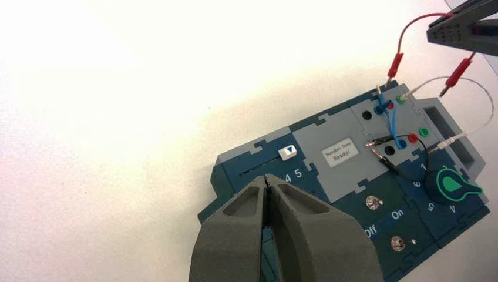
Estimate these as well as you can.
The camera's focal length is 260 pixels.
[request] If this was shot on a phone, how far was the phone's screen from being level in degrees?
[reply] About 22°
